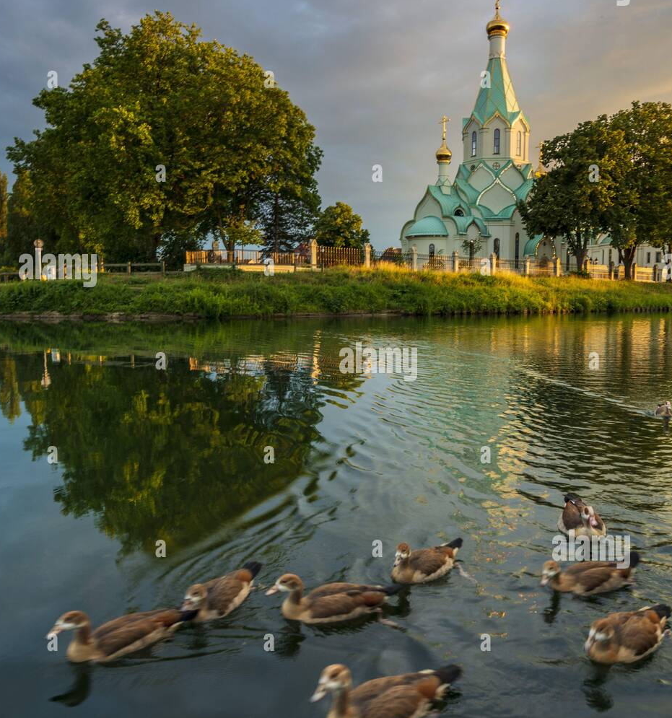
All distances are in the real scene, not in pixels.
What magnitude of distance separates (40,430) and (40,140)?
51.7 metres

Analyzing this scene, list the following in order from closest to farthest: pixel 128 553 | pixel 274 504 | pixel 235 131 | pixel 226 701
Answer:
pixel 226 701, pixel 128 553, pixel 274 504, pixel 235 131

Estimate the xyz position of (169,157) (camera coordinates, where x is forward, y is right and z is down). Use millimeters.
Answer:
(48923, -12088, -14633)

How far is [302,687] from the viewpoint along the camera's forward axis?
5.28 meters

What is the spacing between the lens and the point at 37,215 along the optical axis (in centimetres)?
6192

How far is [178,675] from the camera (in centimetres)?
549

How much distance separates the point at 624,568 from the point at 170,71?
52.5 meters

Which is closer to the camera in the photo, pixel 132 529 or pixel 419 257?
pixel 132 529

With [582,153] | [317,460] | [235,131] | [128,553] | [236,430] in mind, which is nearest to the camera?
[128,553]

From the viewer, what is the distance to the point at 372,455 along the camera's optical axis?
11.8 meters

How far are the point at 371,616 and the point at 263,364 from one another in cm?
1776

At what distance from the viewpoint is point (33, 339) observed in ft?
114

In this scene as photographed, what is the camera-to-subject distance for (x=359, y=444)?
12646mm

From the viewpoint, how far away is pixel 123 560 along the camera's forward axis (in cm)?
775

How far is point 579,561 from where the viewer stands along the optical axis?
7295mm

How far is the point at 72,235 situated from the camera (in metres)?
63.8

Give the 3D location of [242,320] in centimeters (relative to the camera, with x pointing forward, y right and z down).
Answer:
(4541, -644, -259)

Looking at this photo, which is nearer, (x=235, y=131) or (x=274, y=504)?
(x=274, y=504)

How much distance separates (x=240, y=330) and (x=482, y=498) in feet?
97.2

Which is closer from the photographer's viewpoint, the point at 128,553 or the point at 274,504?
the point at 128,553

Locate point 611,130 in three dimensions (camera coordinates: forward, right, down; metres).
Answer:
(64.04, 27.51, -22.80)

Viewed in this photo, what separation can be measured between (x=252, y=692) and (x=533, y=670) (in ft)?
7.89

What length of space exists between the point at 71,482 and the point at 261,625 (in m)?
5.76
